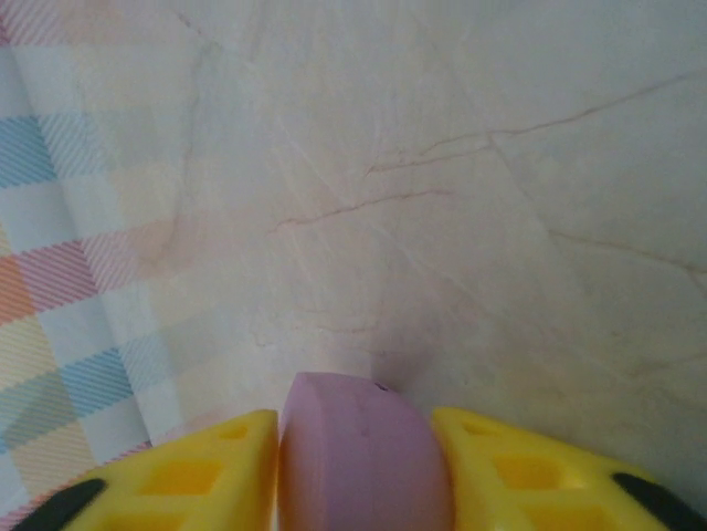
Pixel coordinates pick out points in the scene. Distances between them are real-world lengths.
Query: So how far is the spot at <276, 462> from the spot at <33, 277>?
Result: ~67.1 centimetres.
Query: How far off is the spot at <263, 179> from whoever took this picture?
Result: ~12.9 centimetres.
Query: Guess how far the spot at <274, 278> is from the lens.
Result: ~14.4 centimetres.
Query: What depth would a depth sensor at the camera report for the spot at <280, 396>?
Result: ~17.2 centimetres.
